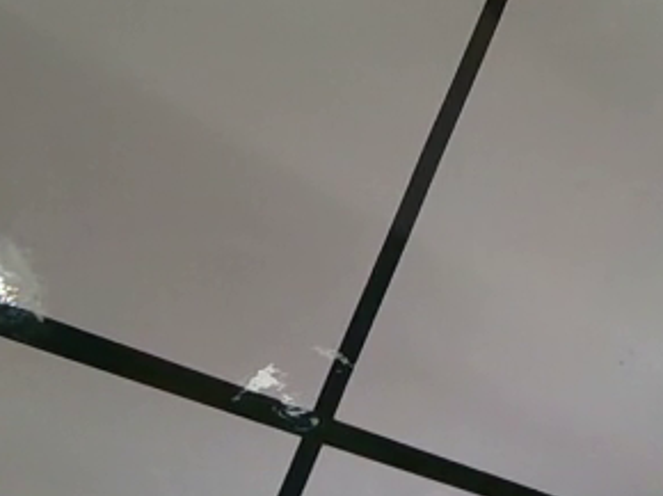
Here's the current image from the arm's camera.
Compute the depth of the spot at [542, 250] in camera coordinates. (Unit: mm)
157
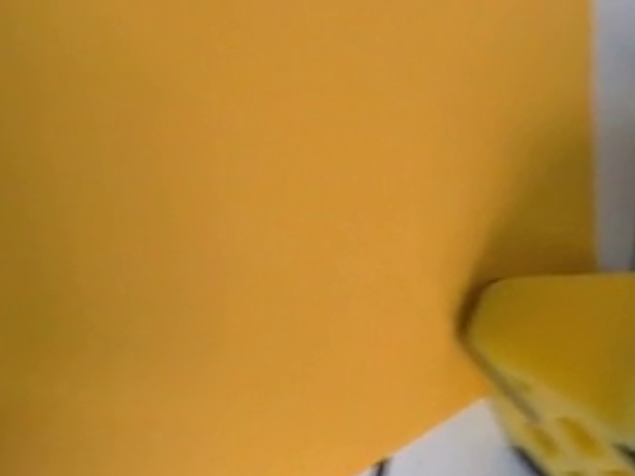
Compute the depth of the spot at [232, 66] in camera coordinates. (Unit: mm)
135
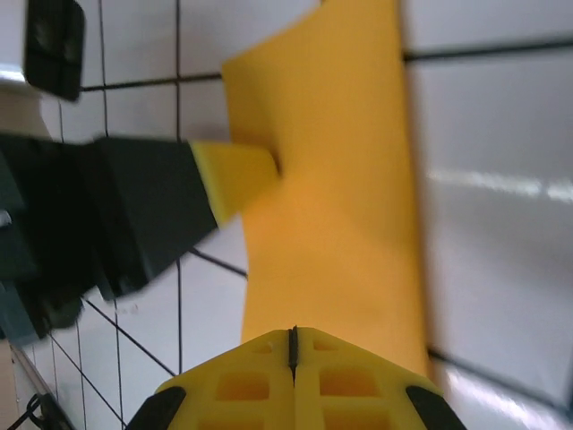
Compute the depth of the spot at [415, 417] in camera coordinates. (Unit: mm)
54
